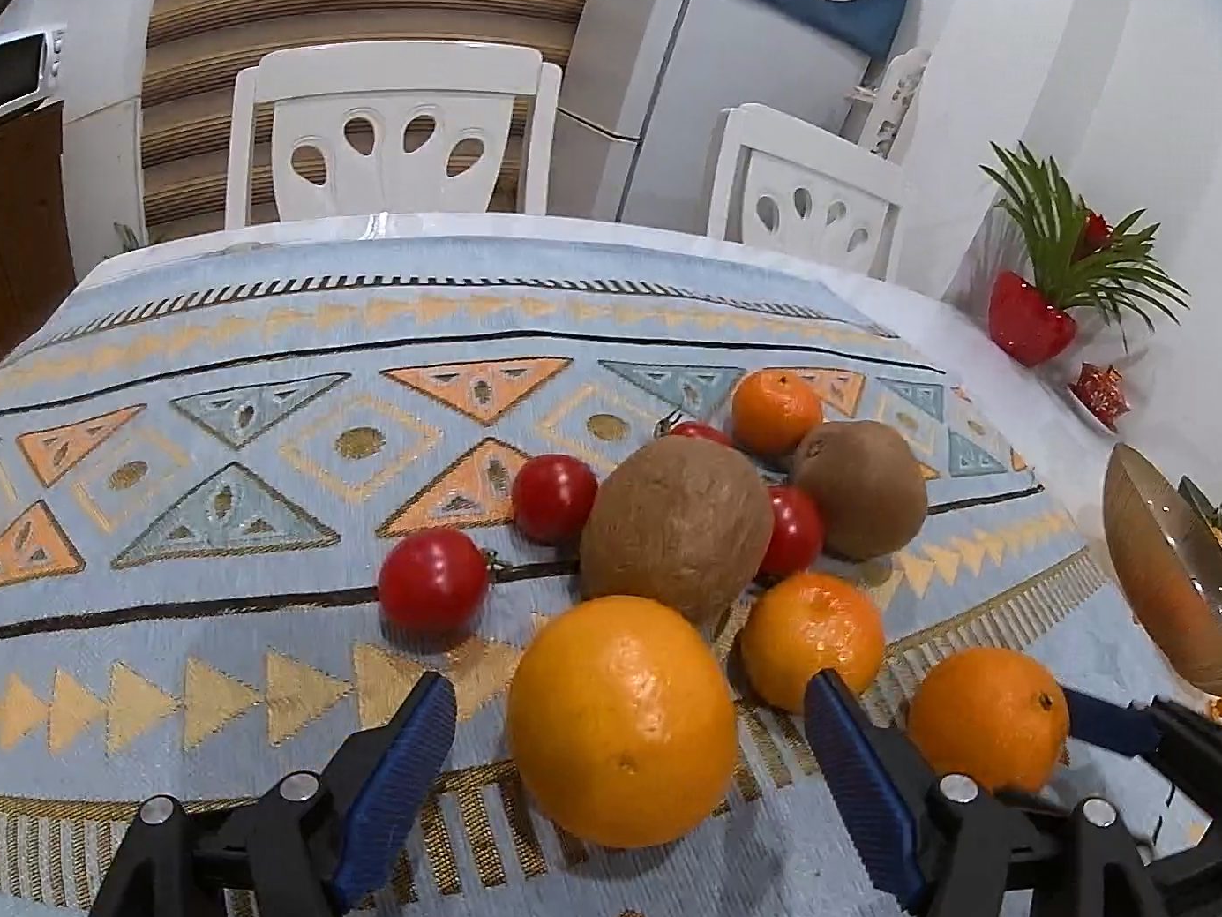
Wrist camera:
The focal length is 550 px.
Which side of the red potted plant is the inner side, facing the large orange @ 620,719, in the image, left or right? Return JSON. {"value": "left"}
If some code reports x(the small mandarin @ 812,631) > x(the large orange @ 620,719) for this photo, which way across the image, right or left, does its x-axis run? Return JSON. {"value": "right"}
Were the photo reflected across its horizontal midline, where would the red potted plant end up, left or right? Return JSON. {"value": "right"}
If someone said the small mandarin @ 812,631 is nearer the camera than the red potted plant, would they be right or wrong? Return JSON. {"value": "right"}
After a quarter turn clockwise of the image, which of the red potted plant or the small mandarin @ 812,631 lies closer to the left edge? Return JSON. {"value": "the small mandarin"}
